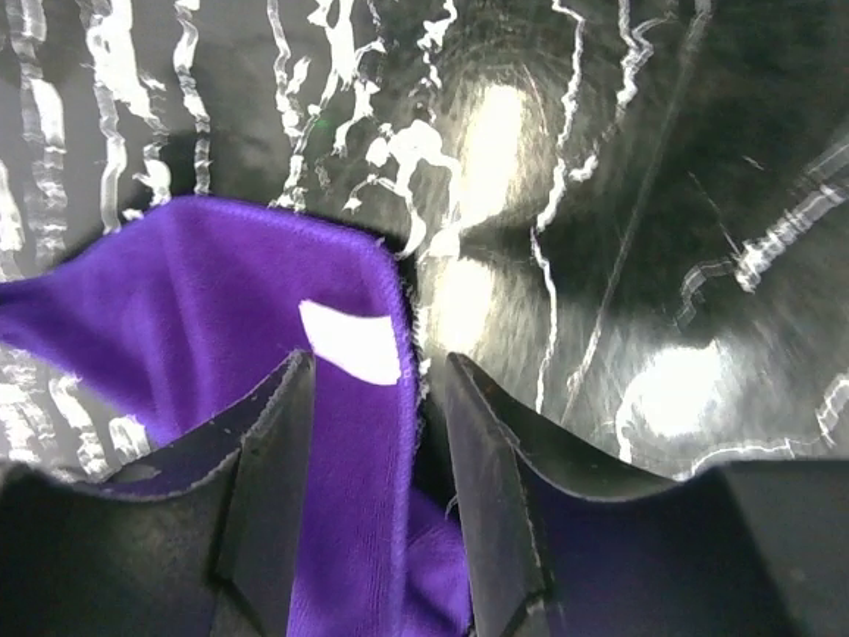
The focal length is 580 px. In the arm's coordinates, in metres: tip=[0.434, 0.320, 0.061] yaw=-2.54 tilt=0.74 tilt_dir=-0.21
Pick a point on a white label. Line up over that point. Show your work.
White label: at (351, 342)
Spot straight below the gripper: (449, 311)
Offset right in the image ≈ -0.034 m
Offset up in the image ≈ -0.016 m
Image right, in the arm's axes = (cos(yaw), sin(yaw)) = (cos(-2.54), sin(-2.54)) = (-0.824, -0.566)
Image up, in the arm's axes = (-sin(yaw), cos(yaw)) = (0.566, -0.824)
Move = offset right × image right + offset up × image up = -0.034 × (-0.824, -0.566) + (-0.016) × (0.566, -0.824) = (0.019, 0.032) m
Target = tip + move = (0.434, 0.320) + (0.019, 0.032) = (0.453, 0.352) m
Length of the move = √(0.019² + 0.032²) = 0.037 m
Lined up before the move (within 0.02 m)? 0.037 ≥ 0.02, so no
